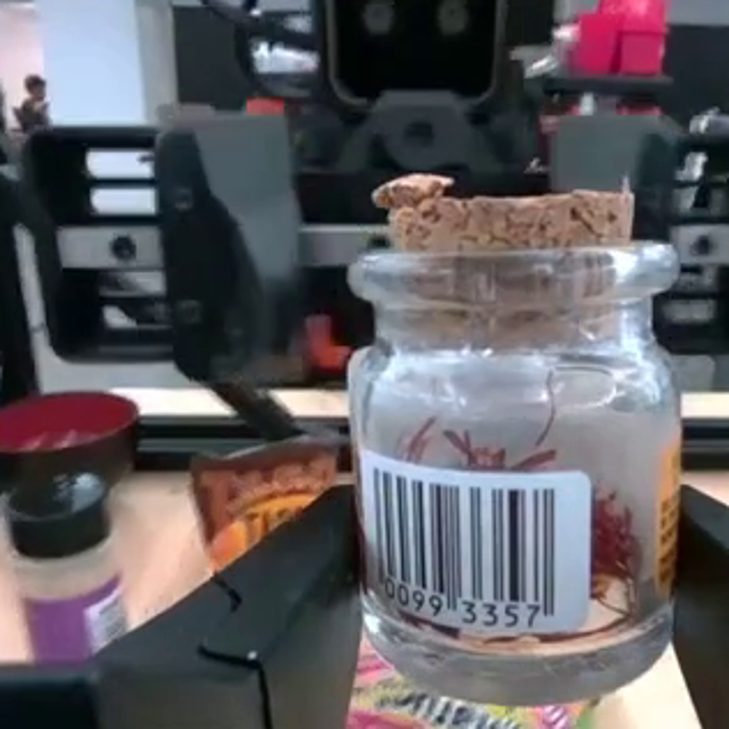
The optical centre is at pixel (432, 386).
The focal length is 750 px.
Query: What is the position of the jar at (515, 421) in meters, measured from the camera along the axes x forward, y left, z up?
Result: (0.078, -0.008, -0.004)
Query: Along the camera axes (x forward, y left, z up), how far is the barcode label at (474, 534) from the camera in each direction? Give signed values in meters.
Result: (0.080, -0.004, -0.016)
